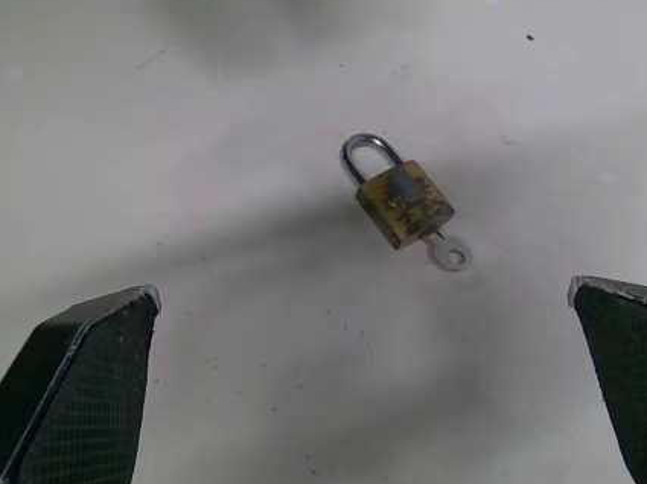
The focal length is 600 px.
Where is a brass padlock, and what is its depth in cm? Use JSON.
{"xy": [401, 198], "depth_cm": 19.3}
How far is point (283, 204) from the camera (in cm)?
19.9
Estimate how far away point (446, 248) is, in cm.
19.8
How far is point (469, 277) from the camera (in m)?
0.19
